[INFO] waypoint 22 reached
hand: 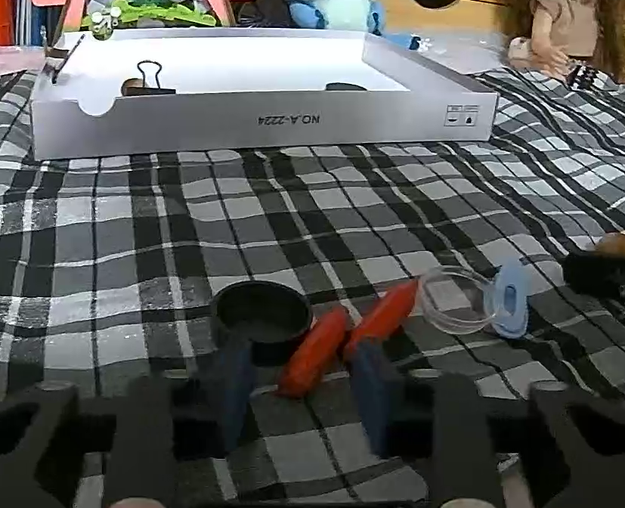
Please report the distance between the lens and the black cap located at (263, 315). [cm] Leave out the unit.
18.1
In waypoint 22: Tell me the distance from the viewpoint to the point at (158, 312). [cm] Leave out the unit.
19.1
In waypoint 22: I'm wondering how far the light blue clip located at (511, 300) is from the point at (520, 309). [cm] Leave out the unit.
0.7
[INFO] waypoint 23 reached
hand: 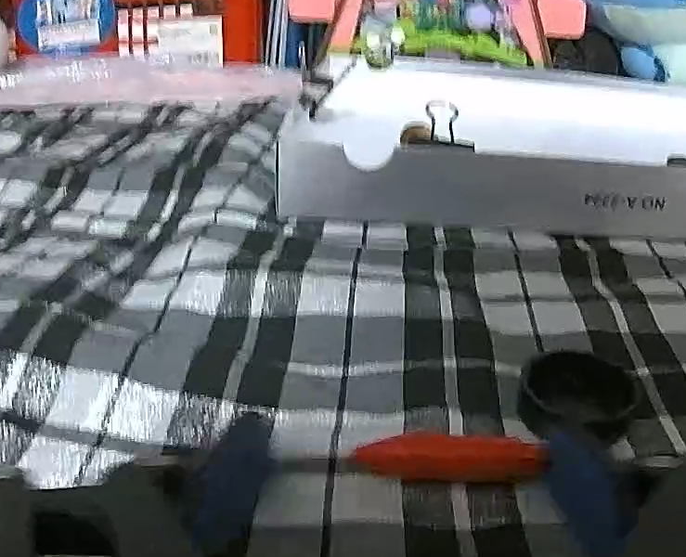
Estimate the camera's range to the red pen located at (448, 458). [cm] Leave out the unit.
15.5
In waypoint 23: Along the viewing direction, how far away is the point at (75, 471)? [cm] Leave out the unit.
14.9
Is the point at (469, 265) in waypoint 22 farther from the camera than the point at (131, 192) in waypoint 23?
No.
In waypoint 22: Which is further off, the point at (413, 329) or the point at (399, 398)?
point at (413, 329)
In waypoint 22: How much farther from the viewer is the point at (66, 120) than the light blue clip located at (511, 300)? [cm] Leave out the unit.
6.9
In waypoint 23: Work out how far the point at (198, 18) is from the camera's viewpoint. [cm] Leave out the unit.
55.6
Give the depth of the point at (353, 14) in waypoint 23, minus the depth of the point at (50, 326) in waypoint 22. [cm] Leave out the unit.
29.0
